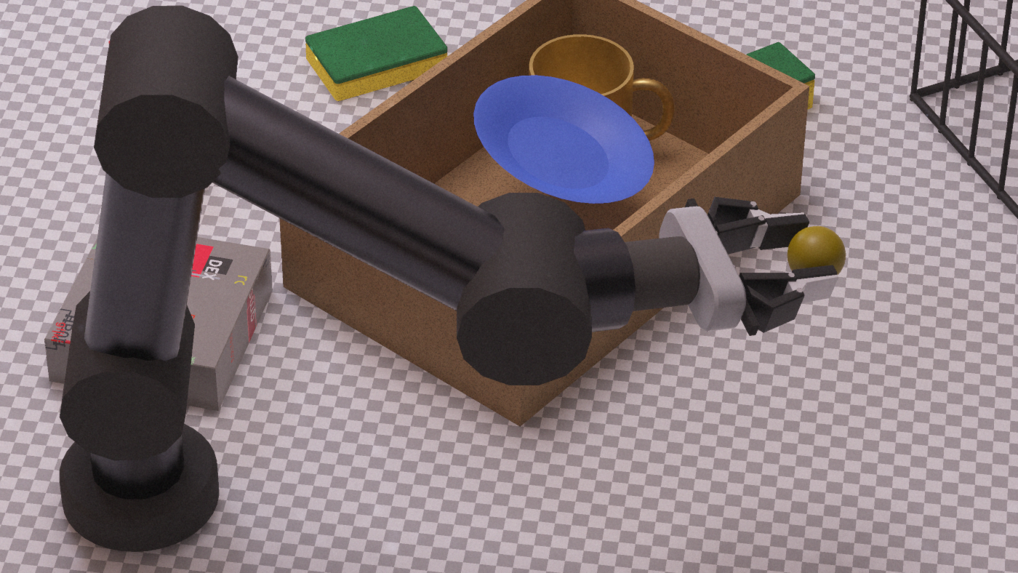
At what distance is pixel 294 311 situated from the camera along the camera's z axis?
268.3 cm

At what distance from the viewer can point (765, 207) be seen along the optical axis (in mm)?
2756

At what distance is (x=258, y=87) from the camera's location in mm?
2908

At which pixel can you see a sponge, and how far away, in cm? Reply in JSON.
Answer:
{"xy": [374, 52], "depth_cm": 290.4}

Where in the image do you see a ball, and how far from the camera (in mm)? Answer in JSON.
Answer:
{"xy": [816, 249], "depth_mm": 2332}

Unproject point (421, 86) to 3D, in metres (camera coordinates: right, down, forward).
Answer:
(-0.074, -0.169, 2.718)

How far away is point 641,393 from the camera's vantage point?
2.611m

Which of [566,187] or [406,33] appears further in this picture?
[406,33]

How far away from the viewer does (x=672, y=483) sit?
2534mm

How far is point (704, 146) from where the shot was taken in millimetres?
2835

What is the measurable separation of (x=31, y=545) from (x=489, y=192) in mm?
549

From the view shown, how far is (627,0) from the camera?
2.809 m

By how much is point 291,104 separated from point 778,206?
453 mm

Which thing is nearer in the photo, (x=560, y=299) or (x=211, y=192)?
(x=560, y=299)

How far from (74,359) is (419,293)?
0.315 meters

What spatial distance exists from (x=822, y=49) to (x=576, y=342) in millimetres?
806

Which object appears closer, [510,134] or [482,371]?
[482,371]

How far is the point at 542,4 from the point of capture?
281.3 centimetres

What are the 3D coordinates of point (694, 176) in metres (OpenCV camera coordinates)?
(0.151, -0.090, 2.630)
